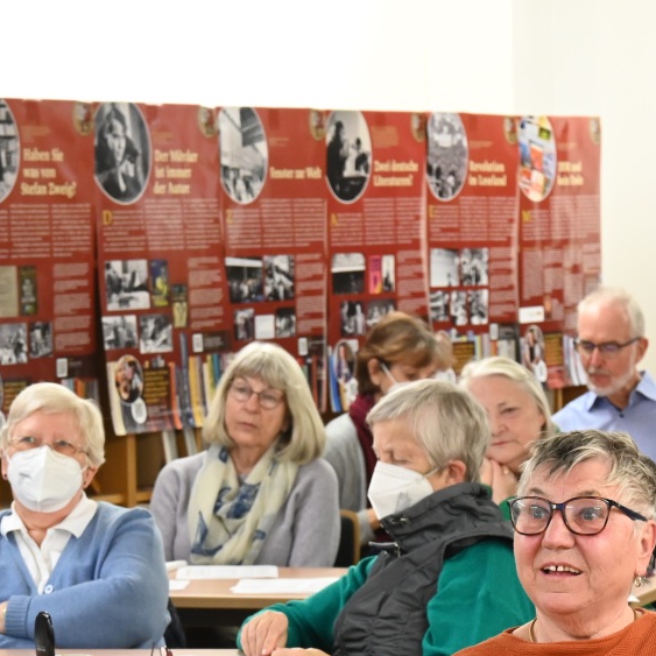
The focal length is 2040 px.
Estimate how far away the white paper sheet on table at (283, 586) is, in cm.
547.7
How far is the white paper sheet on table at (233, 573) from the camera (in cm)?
577.7
